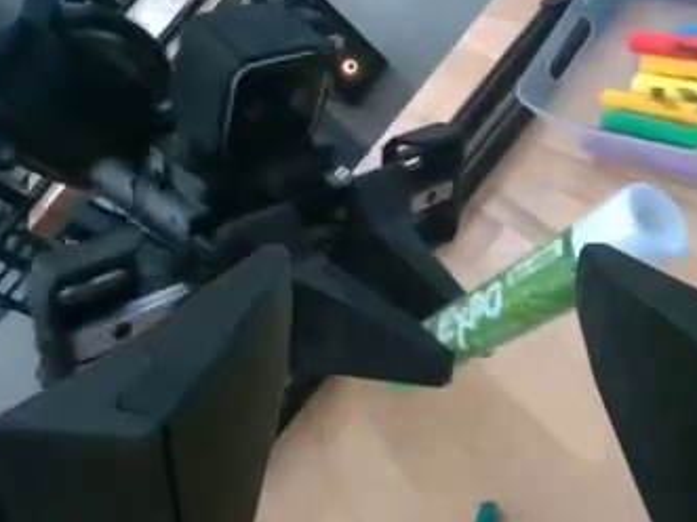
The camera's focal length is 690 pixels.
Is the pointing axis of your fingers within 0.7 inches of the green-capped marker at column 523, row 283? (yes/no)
No.
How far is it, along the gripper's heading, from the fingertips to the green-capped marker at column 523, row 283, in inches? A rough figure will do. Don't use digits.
Two inches.
